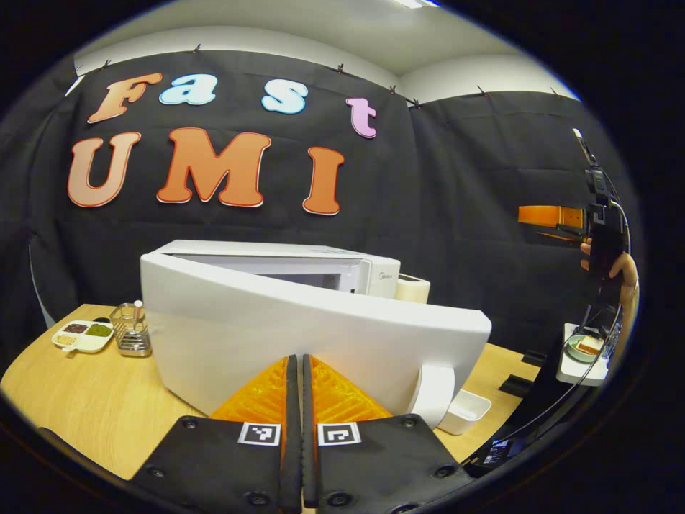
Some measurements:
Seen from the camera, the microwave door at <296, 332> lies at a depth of 14.3 cm.
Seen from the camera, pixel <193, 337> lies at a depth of 16.7 cm.
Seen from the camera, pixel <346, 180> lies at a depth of 89.2 cm.
